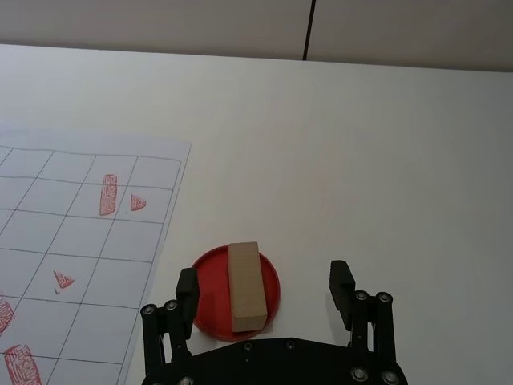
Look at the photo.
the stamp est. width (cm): 2.0
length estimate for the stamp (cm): 5.4
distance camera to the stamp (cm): 18.8
